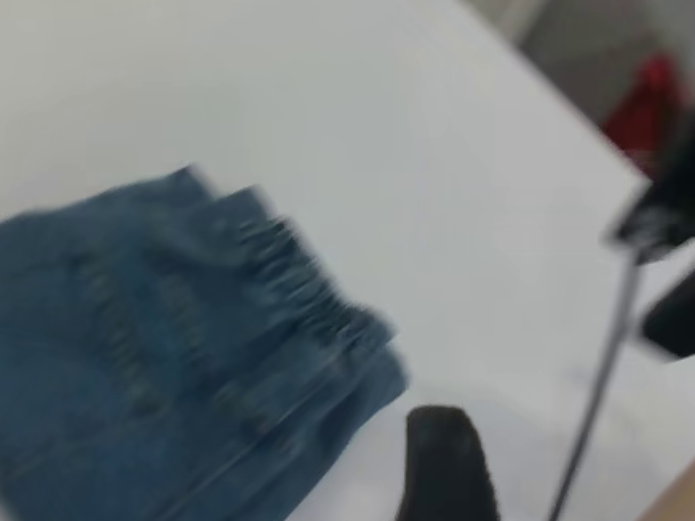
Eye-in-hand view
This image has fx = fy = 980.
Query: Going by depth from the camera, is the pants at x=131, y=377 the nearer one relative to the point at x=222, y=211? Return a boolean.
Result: True
